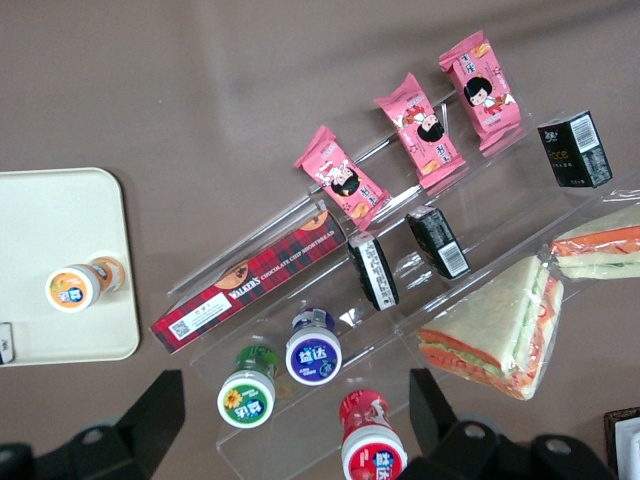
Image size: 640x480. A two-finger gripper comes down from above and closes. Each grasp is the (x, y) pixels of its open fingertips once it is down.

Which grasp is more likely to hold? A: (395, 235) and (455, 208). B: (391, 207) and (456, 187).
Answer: A

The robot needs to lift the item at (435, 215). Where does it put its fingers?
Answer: [[413, 252], [455, 229]]

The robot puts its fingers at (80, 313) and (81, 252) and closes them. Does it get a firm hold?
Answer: Yes

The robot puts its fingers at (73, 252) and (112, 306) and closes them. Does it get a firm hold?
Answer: Yes

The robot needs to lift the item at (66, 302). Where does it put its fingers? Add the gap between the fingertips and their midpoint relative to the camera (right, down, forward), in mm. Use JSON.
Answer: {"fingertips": [[70, 256], [99, 310]], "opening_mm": 74, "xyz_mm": [-295, 54, 472]}

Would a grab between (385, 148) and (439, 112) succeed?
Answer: Yes

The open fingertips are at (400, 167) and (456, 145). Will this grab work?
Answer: Yes

